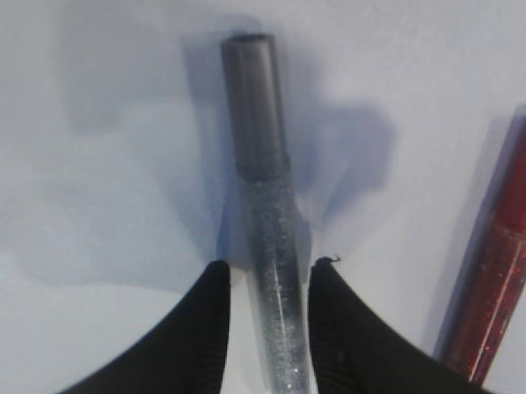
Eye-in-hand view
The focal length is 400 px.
Determine the lateral and vertical displacement of the end effector required to align it with the silver glitter glue pen seen at (x=266, y=239) in the gripper's own frame.
Left: 0.1 centimetres and up: 1.7 centimetres
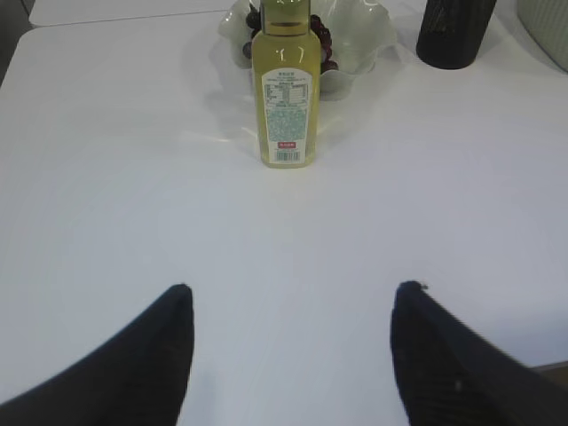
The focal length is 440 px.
Determine the lateral and vertical displacement of the end effector required to align it with the bottle seen at (x=285, y=89) in the gripper's own frame.
[A] left: 0.3 centimetres and up: 2.5 centimetres
[B] left: 0.3 centimetres and down: 2.5 centimetres
A
